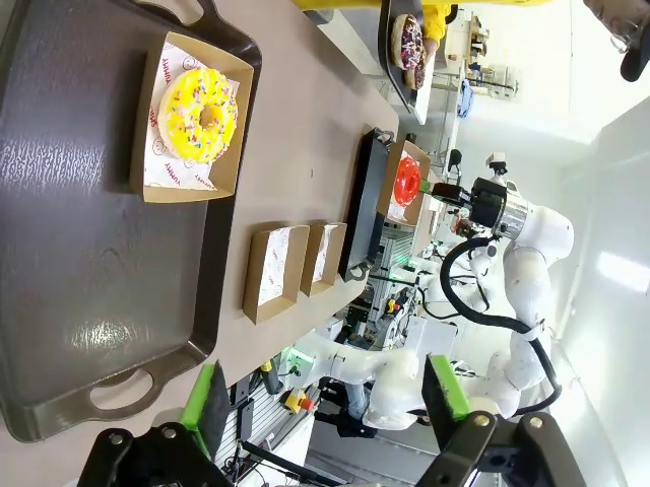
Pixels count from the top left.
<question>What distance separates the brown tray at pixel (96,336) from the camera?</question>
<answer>about 29.3 centimetres</answer>
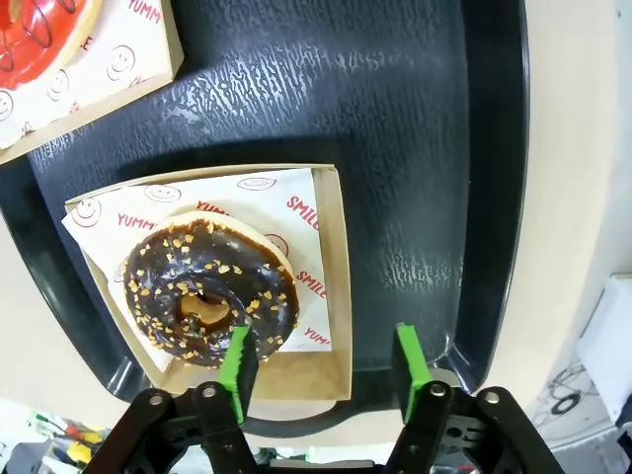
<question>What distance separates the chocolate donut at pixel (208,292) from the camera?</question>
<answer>about 15.6 centimetres</answer>
